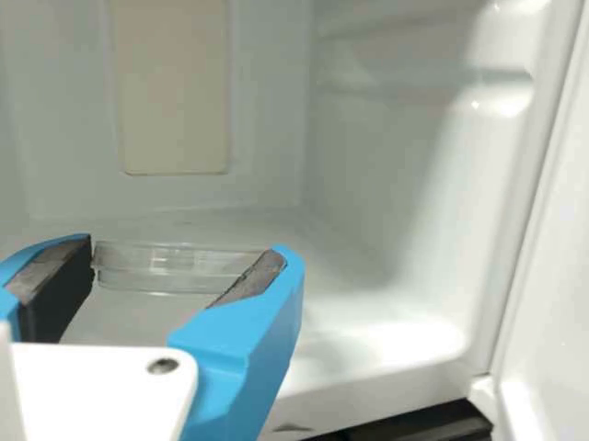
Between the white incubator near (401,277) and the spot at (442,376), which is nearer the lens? spot at (442,376)
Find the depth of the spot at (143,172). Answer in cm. 37.8
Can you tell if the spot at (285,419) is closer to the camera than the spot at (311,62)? yes
